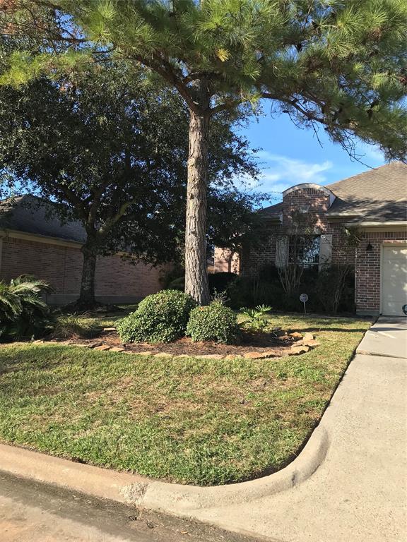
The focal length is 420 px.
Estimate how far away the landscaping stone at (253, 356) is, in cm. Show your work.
Edge pixels: (243, 355), (264, 355)
Physical span ≈ 31.1 cm
Apparent span = 264 - 243 = 21 px
Distance = focal length * physical span / apparent span = 420 * 31.1 / 21 = 622.0 cm
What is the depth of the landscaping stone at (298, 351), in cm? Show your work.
Edge pixels: (288, 351), (309, 349)
Physical span ≈ 34.1 cm
Apparent span = sqrt((309 - 288)^2 + (351 - 349)^2) = 21 px
Distance = focal length * physical span / apparent span = 420 * 34.1 / 21 = 682.0 cm
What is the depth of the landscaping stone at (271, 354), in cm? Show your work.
Edge pixels: (263, 354), (280, 353)
Physical span ≈ 26.7 cm
Apparent span = sqrt((280 - 263)^2 + (354 - 353)^2) = 17 px
Distance = focal length * physical span / apparent span = 420 * 26.7 / 17 = 659.6 cm
